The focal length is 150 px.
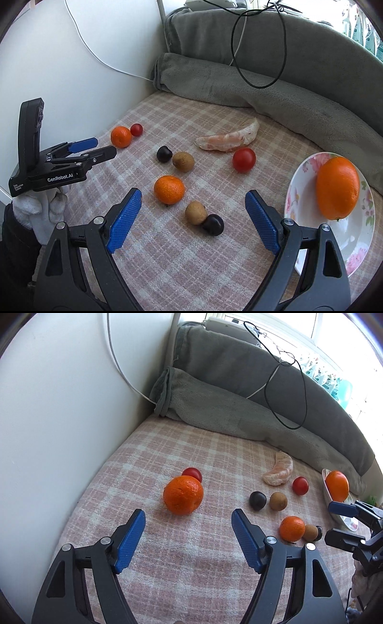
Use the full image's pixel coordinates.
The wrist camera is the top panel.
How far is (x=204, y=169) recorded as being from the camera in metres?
0.205

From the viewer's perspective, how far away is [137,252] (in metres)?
0.137

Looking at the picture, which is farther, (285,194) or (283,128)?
(283,128)

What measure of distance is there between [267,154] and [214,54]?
0.811ft

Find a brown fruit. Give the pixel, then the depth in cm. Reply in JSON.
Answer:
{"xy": [195, 212], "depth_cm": 14.5}

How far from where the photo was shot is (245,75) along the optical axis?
0.762 feet

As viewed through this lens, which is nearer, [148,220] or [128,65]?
[148,220]

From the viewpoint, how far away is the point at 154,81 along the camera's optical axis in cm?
33.9

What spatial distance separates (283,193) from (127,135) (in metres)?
0.265

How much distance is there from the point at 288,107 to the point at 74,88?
41.7 centimetres

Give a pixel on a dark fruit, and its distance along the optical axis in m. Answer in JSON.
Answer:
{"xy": [213, 225], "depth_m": 0.137}

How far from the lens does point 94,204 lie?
185 mm

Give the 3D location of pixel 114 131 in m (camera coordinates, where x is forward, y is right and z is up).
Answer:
(0.238, -0.140, 0.036)

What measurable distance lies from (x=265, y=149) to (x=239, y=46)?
0.203 m

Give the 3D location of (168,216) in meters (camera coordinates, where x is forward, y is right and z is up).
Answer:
(0.165, -0.030, -0.080)

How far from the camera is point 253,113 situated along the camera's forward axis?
0.262 metres

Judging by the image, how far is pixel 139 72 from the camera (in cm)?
33.2

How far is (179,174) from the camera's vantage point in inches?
8.11

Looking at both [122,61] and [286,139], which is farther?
[122,61]
